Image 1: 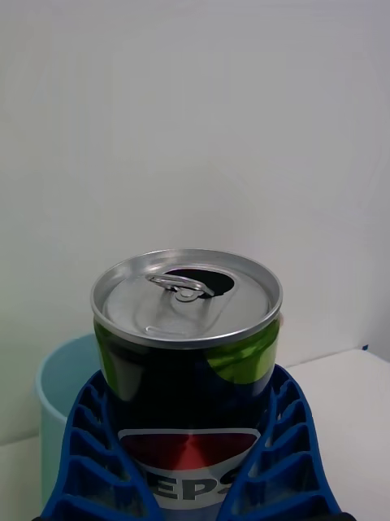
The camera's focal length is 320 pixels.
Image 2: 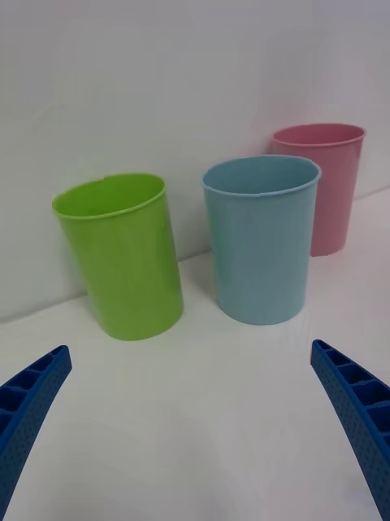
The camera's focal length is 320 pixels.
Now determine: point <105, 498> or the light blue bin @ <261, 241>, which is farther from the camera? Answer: The light blue bin @ <261, 241>.
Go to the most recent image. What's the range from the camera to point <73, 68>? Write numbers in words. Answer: Forty-six centimetres.
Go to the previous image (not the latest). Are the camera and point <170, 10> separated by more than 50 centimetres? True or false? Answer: False.
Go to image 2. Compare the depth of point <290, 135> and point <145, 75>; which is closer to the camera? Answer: Point <145, 75>.
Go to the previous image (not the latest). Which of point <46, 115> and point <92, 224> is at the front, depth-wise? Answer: Point <46, 115>.
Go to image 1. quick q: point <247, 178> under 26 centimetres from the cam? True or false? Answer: False.
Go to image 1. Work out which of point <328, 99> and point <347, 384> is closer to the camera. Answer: Point <328, 99>.
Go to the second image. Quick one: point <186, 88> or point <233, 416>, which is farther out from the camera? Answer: Point <186, 88>.
